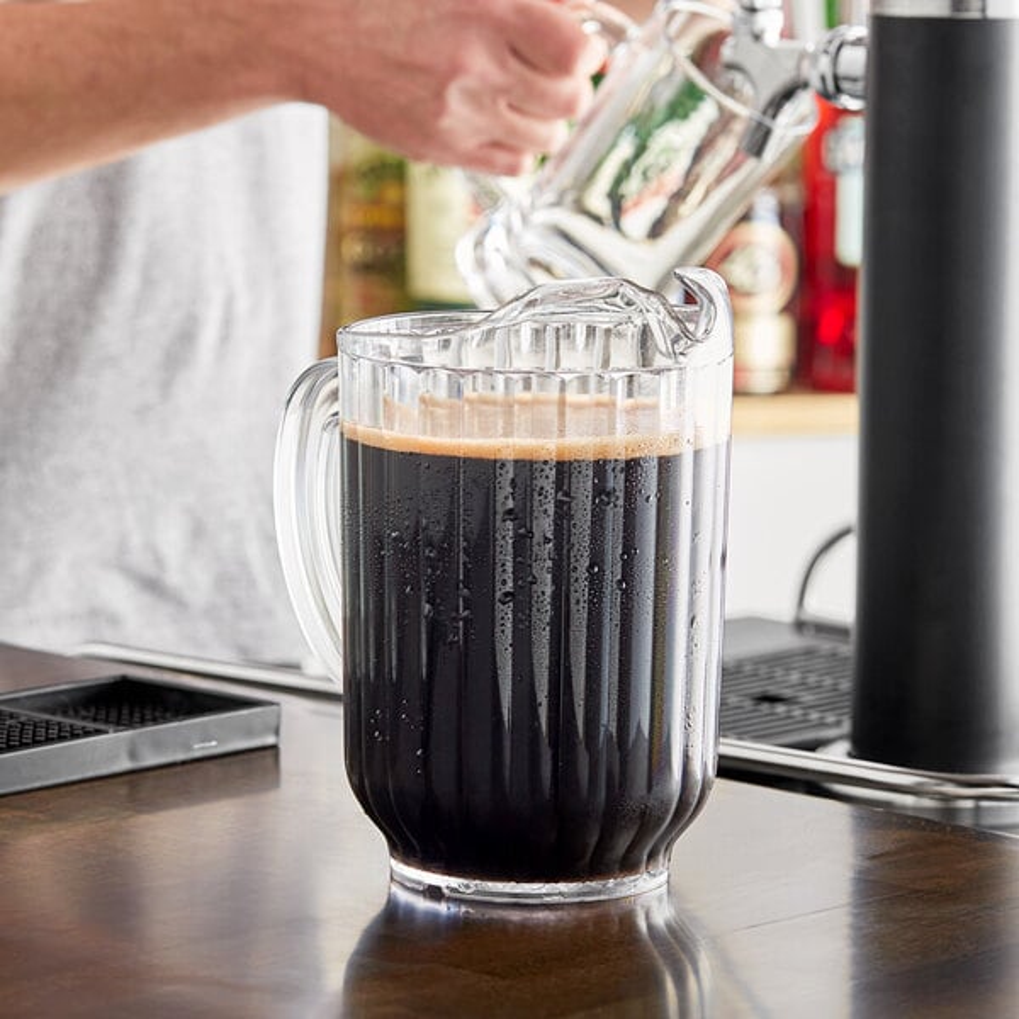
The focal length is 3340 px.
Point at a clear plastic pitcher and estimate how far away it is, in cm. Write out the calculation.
Location: (520, 579)
Edge pixels: (520, 299), (520, 895)
Size in the image = 895 - 299 = 596 px
True size ≈ 19.4 cm
Depth = focal length × true size / size in the image = 3340 × 19.4 / 596 = 108.7 cm
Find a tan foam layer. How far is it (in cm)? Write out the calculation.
Location: (523, 428)
Edge pixels: (343, 428), (690, 439)
Size in the image = √((690 - 343)² + (439 - 428)²) = 347 px
True size ≈ 11.1 cm
Depth = focal length × true size / size in the image = 3340 × 11.1 / 347 = 106.8 cm
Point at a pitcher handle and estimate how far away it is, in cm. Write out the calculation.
Location: (311, 510)
Edge pixels: (308, 371), (335, 680)
Size in the image = √((335 - 308)² + (680 - 371)²) = 310 px
True size ≈ 10.9 cm
Depth = focal length × true size / size in the image = 3340 × 10.9 / 310 = 117.4 cm
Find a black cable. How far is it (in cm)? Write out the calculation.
Location: (809, 576)
Edge pixels: (807, 627), (843, 525)
Size in the image = √((843 - 807)² + (627 - 525)²) = 108 px
True size ≈ 5.8 cm
Depth = focal length × true size / size in the image = 3340 × 5.8 / 108 = 179.4 cm
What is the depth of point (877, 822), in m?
1.21
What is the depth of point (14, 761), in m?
1.23
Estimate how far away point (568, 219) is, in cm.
153.9
